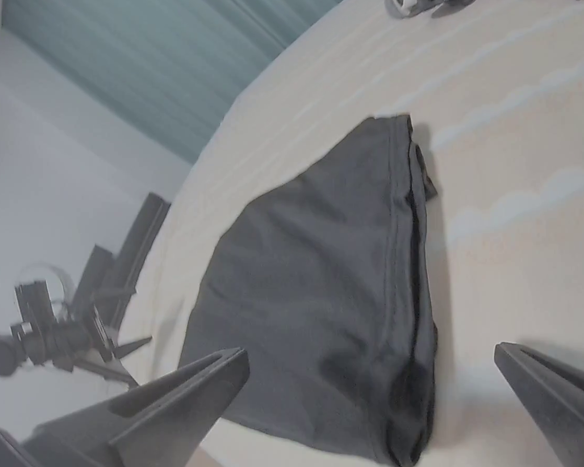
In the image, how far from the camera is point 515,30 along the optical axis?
0.444 feet

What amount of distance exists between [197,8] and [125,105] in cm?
120.2

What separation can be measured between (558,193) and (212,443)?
1.078 feet

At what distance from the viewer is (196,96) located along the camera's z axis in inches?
77.57

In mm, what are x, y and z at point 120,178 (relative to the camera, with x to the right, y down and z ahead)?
(-1567, -458, 2314)

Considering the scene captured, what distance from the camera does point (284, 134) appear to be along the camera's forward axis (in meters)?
0.430

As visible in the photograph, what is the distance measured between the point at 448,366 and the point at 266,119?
605 mm

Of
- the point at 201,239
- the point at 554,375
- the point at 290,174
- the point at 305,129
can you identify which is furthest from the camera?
the point at 201,239

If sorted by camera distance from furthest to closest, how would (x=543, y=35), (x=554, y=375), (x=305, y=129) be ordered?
(x=305, y=129)
(x=543, y=35)
(x=554, y=375)

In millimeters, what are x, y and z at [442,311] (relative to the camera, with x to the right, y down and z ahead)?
(70, 38, 113)

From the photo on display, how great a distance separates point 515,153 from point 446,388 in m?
0.126

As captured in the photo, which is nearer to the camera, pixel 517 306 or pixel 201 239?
pixel 517 306

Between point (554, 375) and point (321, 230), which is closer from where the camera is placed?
point (554, 375)

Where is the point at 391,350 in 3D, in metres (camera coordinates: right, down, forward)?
(0.045, 0.056, 0.116)

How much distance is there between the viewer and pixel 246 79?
175.9cm

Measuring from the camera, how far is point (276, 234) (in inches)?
9.34

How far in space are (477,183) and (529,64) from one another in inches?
4.18

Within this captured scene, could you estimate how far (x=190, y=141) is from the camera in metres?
2.418

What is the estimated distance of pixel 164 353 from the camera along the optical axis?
0.436 m

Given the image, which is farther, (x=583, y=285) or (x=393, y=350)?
(x=393, y=350)

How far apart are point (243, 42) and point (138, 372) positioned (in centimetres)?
177.3

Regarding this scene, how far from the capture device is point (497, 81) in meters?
0.136

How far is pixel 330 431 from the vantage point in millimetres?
126
